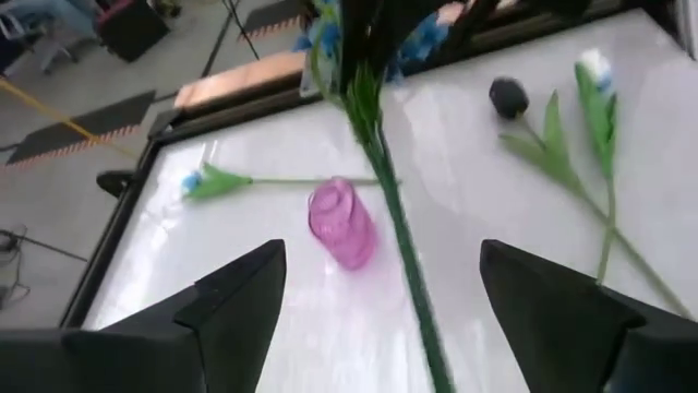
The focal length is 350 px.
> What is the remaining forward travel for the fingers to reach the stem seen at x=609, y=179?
~19.4 cm
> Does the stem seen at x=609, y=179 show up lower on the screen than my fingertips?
no
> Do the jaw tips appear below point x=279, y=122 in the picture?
yes
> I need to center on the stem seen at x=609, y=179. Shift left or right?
right
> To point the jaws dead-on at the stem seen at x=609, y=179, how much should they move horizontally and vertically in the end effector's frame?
right by 21.1 cm / down by 3.1 cm
